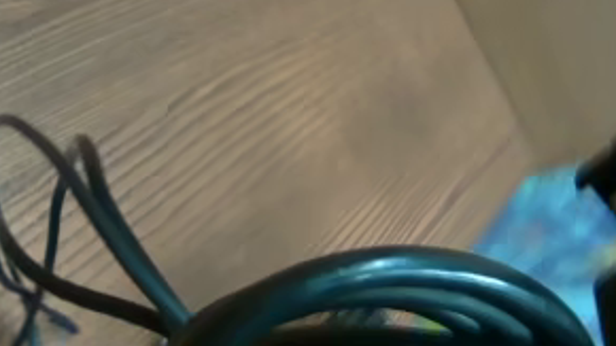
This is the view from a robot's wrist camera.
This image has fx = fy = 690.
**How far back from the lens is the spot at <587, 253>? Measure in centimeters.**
Approximately 91.9 cm.

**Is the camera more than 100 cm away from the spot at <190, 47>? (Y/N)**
N.

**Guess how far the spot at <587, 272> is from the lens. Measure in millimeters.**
I'd estimate 930 mm.

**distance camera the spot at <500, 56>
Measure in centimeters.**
It's about 86.4 cm away.

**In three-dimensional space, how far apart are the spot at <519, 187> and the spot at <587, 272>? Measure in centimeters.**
Looks like 17.2 cm.

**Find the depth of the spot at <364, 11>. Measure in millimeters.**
708 mm, roughly.

